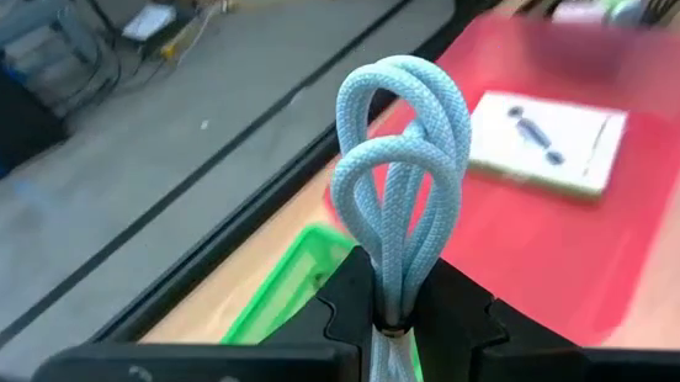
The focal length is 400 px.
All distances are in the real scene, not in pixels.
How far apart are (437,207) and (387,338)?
0.04 metres

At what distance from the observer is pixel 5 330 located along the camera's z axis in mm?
1478

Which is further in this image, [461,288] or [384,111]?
[384,111]

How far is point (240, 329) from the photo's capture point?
0.809 feet

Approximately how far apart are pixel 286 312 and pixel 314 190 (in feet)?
0.44

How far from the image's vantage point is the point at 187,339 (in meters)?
0.31

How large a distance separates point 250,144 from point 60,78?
6.046ft

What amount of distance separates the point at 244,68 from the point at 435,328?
7.799ft

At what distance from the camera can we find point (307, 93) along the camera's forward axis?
1.94 meters

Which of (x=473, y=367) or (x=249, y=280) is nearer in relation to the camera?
(x=473, y=367)

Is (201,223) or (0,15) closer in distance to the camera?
(201,223)

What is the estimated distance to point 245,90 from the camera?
83.41 inches

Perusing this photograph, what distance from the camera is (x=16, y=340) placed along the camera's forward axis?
1.40m

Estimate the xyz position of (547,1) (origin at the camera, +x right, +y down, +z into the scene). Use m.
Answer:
(0.216, -0.197, 0.410)

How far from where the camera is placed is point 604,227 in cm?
28.0

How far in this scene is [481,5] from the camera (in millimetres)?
473

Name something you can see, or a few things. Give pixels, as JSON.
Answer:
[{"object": "looped light-blue cord", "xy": [400, 157]}]

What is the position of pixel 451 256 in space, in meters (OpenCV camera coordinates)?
(0.084, 0.049, 0.296)
